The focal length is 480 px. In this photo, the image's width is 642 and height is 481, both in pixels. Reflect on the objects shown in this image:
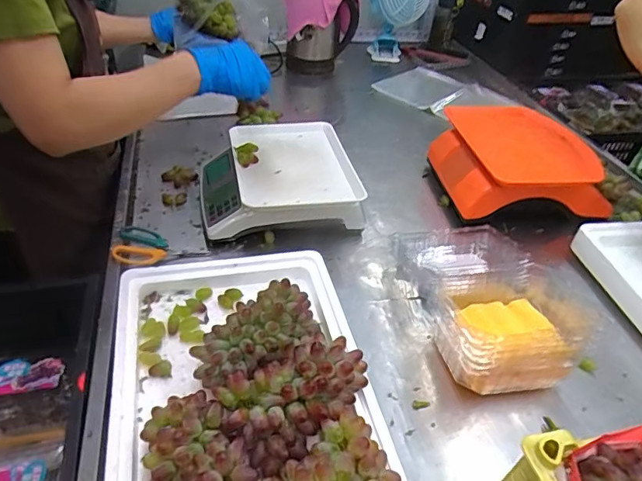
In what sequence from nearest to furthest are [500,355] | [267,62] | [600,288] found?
[500,355]
[600,288]
[267,62]

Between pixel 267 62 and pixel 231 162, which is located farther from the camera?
pixel 267 62

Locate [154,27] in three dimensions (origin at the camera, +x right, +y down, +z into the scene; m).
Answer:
(-0.336, -0.429, 0.949)

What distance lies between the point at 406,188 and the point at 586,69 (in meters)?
0.911

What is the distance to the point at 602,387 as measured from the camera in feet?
2.203

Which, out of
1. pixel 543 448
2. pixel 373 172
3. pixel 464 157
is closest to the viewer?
pixel 543 448

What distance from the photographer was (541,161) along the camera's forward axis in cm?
94.2

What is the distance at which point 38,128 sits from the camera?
0.637 meters

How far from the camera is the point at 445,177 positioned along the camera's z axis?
0.959m

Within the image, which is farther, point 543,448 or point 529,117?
point 529,117

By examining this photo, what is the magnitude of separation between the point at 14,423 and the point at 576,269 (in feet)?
3.061

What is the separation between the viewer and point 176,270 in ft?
2.289

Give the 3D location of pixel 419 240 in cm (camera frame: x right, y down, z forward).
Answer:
(16.6, -0.1, 82.5)

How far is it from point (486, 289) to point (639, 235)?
14.07 inches

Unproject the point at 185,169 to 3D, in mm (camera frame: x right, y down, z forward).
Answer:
(-272, -143, 952)

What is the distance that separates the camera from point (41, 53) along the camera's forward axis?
53.3 centimetres

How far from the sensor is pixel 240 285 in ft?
2.365

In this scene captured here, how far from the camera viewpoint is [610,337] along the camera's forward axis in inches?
28.86

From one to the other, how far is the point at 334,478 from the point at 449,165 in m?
0.689

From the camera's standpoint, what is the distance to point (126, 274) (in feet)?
2.239

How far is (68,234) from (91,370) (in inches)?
13.03

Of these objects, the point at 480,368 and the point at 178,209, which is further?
the point at 178,209

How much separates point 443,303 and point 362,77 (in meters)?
0.938
